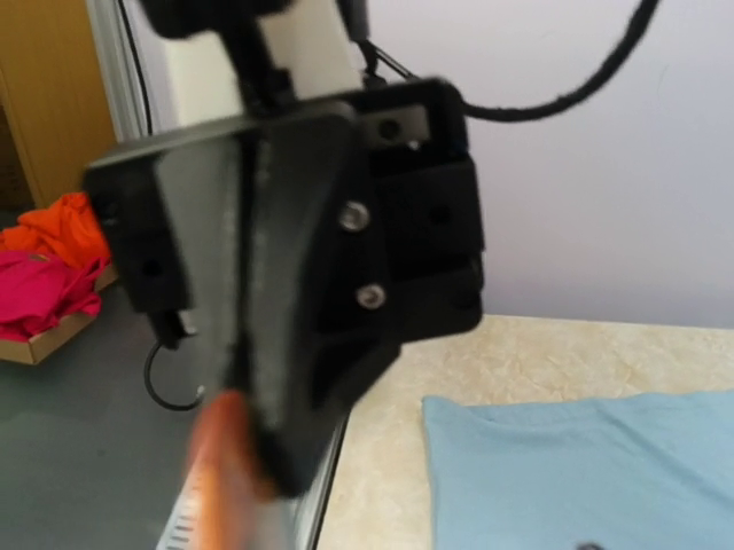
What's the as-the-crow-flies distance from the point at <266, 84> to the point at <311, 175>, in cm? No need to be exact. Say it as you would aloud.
four centimetres
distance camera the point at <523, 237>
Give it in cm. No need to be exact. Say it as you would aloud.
seventy centimetres
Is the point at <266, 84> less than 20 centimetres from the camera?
yes
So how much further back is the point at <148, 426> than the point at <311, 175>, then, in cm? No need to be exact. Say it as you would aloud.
forty-seven centimetres
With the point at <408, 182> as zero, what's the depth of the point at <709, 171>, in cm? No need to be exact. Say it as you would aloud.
forty-six centimetres
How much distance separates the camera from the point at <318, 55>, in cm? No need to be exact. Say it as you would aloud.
fifteen centimetres
